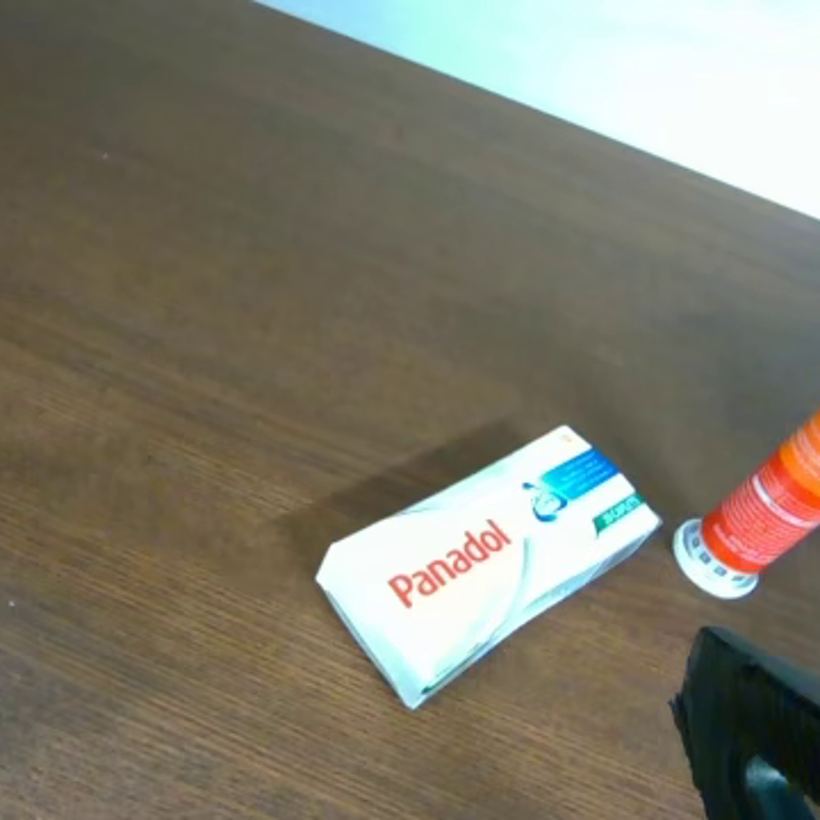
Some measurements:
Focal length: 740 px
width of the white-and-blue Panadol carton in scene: 50 mm.
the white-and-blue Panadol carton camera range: 231 mm.
